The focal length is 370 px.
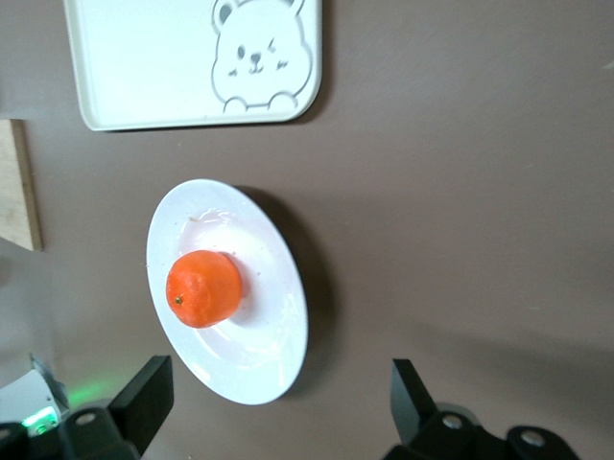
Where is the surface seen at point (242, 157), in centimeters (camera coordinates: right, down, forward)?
(-6.3, -7.0, 35.0)

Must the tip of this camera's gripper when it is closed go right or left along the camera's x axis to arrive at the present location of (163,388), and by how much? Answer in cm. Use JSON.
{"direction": "left", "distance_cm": 4.5}

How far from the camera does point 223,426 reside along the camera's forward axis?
18.07 inches

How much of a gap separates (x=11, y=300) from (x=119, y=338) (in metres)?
0.522

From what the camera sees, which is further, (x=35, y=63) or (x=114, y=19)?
(x=35, y=63)

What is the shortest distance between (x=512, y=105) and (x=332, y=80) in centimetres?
12.7

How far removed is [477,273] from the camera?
24.5 centimetres

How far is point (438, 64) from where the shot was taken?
234mm

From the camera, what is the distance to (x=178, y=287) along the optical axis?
345mm

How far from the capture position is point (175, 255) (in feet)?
1.357

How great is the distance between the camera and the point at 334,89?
0.280 meters

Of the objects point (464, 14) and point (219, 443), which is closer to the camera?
point (464, 14)

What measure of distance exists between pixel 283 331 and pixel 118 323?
0.359 meters

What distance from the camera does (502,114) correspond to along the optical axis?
219 millimetres

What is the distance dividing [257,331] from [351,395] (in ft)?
0.366

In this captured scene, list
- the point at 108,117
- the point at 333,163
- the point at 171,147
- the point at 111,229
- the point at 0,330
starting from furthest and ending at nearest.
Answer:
the point at 0,330 → the point at 111,229 → the point at 108,117 → the point at 171,147 → the point at 333,163

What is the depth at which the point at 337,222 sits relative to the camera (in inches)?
11.91

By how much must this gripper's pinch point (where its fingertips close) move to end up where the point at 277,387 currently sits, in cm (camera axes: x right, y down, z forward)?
(-1.8, 8.2, 17.3)

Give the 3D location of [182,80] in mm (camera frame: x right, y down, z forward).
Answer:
(-128, -153, 373)

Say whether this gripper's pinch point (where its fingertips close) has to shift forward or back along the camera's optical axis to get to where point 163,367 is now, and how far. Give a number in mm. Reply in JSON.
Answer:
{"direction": "back", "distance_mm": 23}

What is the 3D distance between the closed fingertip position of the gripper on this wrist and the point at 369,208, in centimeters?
15.2

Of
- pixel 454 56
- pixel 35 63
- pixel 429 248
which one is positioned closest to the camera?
pixel 454 56

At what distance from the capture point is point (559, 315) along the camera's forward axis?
222 millimetres

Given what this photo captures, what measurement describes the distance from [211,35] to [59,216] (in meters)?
0.468

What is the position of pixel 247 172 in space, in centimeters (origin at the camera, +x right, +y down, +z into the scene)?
(-5.9, -5.6, 35.0)

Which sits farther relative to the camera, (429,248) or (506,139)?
(429,248)

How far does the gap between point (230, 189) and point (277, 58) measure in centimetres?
11.4
